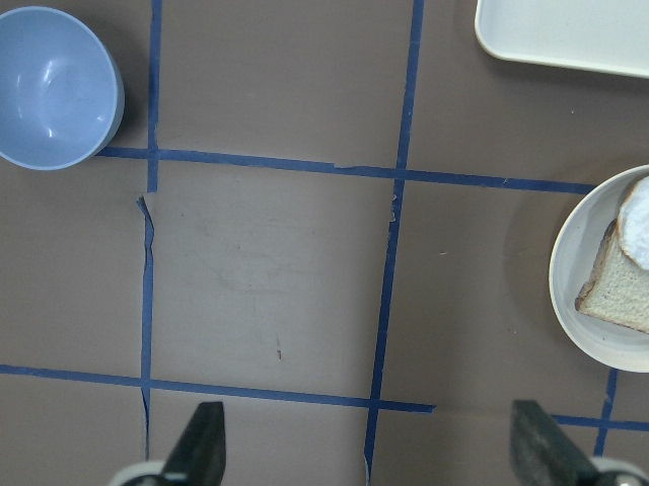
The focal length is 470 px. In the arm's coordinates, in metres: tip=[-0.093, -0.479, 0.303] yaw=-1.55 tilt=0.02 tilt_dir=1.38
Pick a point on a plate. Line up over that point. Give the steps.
Plate: at (619, 346)
Going straight down, the gripper lands at: (347, 268)
Error right in the image ≈ 0.267 m
Error up in the image ≈ -0.084 m
Image right, in the arm's axes = (cos(yaw), sin(yaw)) = (cos(-1.55), sin(-1.55)) = (0.021, -1.000)
Image up, in the arm's axes = (-sin(yaw), cos(yaw)) = (1.000, 0.021)
Move = error right × image right + error up × image up = 0.267 × (0.021, -1.000) + (-0.084) × (1.000, 0.021) = (-0.078, -0.269) m
Target = tip + move = (-0.093, -0.479) + (-0.078, -0.269) = (-0.171, -0.748) m
Length of the move = √((-0.078)² + (-0.269)²) = 0.280 m
Lined up already (within 0.02 m)? 0.280 ≥ 0.02, so no
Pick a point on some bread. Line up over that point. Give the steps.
Bread: at (614, 296)
Going straight down, the gripper lands at: (347, 268)
Error right in the image ≈ 0.252 m
Error up in the image ≈ -0.029 m
Image right, in the arm's axes = (cos(yaw), sin(yaw)) = (cos(-1.55), sin(-1.55)) = (0.021, -1.000)
Image up, in the arm's axes = (-sin(yaw), cos(yaw)) = (1.000, 0.021)
Move = error right × image right + error up × image up = 0.252 × (0.021, -1.000) + (-0.029) × (1.000, 0.021) = (-0.024, -0.253) m
Target = tip + move = (-0.093, -0.479) + (-0.024, -0.253) = (-0.117, -0.732) m
Length of the move = √((-0.024)² + (-0.253)²) = 0.254 m
Lined up already (within 0.02 m)? 0.254 ≥ 0.02, so no
